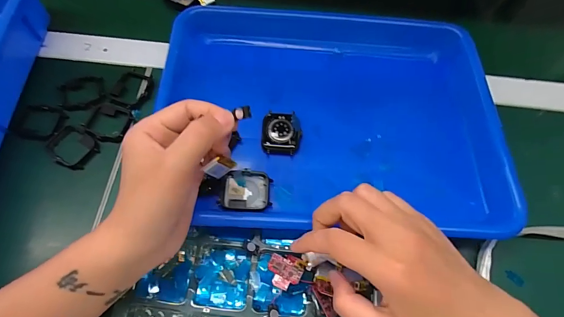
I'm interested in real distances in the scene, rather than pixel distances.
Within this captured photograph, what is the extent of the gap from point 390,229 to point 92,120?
0.994 feet

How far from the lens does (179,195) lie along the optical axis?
0.204 m

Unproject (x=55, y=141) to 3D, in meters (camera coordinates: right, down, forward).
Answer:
(-0.226, -0.017, 0.319)

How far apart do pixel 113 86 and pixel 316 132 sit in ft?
0.738

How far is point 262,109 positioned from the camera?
34.1 centimetres

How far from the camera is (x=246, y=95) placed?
0.341 meters

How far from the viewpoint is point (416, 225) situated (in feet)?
0.726

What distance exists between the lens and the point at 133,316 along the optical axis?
0.854ft

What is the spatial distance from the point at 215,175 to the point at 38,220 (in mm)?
251

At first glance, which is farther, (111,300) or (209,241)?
(209,241)

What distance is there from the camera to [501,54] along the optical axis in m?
1.411

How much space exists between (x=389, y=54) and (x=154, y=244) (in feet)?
1.064

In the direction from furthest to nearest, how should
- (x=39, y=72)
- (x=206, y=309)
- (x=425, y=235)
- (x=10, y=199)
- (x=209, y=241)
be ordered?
(x=39, y=72), (x=10, y=199), (x=209, y=241), (x=206, y=309), (x=425, y=235)

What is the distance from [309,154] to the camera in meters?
0.323

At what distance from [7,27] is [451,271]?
0.434 m

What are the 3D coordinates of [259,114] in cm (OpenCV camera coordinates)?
(-2.4, -4.6, 33.7)

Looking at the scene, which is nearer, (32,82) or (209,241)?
(209,241)

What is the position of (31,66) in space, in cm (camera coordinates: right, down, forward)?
(-27.8, -10.2, 35.5)

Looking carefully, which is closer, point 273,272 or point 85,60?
point 273,272

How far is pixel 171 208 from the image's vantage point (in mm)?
205

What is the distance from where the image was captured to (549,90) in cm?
40.0

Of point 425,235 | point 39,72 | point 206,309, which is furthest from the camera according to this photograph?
point 39,72

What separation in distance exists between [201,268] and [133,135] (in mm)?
132
